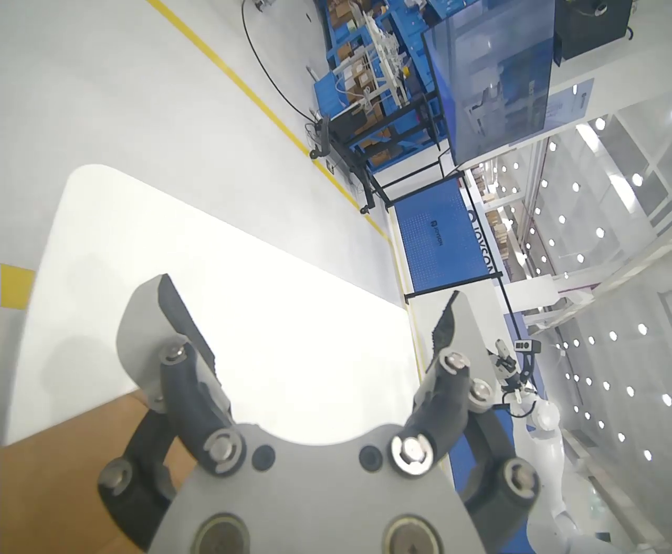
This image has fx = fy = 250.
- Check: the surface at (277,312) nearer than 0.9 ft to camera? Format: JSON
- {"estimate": false}
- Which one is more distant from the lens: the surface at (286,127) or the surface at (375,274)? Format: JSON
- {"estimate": "surface at (375,274)"}
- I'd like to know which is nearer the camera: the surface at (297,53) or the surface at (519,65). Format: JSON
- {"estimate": "surface at (519,65)"}
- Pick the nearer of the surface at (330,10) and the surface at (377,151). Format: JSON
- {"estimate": "surface at (377,151)"}
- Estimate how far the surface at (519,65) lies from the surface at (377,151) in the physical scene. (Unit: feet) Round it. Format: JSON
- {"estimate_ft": 4}
